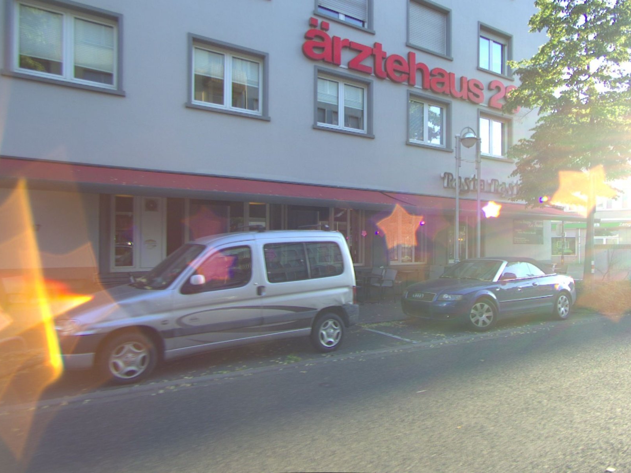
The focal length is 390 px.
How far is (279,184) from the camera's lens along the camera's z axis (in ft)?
31.0

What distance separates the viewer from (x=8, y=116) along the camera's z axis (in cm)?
766

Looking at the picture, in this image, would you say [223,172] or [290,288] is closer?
[290,288]

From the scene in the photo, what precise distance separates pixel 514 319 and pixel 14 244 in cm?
1011

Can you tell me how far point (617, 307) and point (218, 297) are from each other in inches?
384

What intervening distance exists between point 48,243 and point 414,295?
24.1 feet

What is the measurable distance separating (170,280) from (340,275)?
2.43 metres

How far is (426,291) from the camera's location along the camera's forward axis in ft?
24.3

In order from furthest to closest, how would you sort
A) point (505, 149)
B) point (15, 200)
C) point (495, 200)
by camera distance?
1. point (495, 200)
2. point (505, 149)
3. point (15, 200)

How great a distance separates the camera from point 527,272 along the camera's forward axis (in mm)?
8201

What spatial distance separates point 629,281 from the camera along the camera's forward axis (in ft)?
33.6

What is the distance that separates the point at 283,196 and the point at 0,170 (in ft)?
15.6

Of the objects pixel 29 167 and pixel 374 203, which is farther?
pixel 374 203

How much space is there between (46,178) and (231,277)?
3488 millimetres

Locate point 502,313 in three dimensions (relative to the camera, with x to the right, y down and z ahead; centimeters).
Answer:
(371, 147, 757)

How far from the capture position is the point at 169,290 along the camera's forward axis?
461 centimetres

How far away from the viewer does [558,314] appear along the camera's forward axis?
841cm

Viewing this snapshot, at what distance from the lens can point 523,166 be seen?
12.4 m

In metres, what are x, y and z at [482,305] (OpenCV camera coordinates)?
(3.16, 1.26, 7.24)

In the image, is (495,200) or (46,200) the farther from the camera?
(495,200)

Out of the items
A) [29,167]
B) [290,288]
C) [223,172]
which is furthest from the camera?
[223,172]

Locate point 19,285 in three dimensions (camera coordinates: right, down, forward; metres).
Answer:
(-5.51, 0.88, 7.42)

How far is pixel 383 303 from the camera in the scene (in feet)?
32.1
